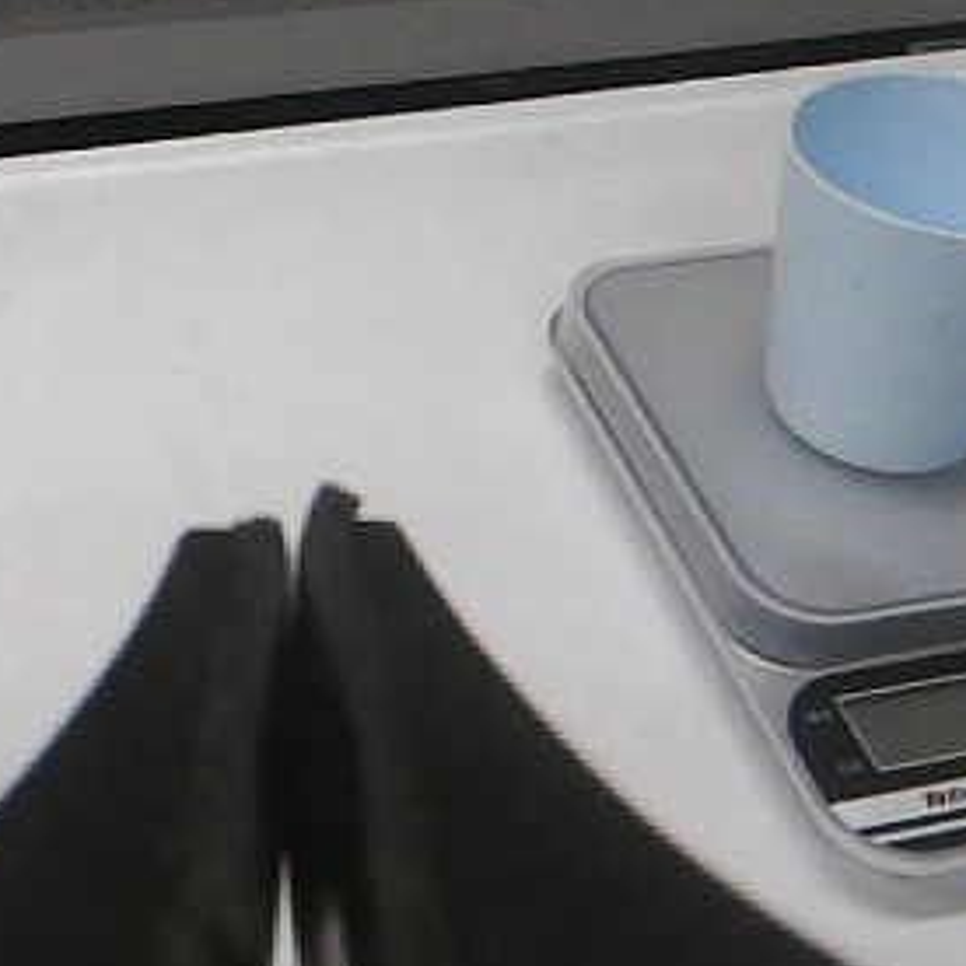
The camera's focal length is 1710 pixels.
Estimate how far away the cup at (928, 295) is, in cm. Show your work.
Real size ≈ 10.1 cm
Edge pixels: (899, 470), (964, 80)
Size in the image = √((964 − 899)² + (470 − 80)²) = 395 px
Depth = focal length × real size / size in the image = 1710 × 10.1 / 395 = 43.7 cm
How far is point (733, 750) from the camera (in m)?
0.41
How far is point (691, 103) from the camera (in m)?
0.67
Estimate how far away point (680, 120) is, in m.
0.66
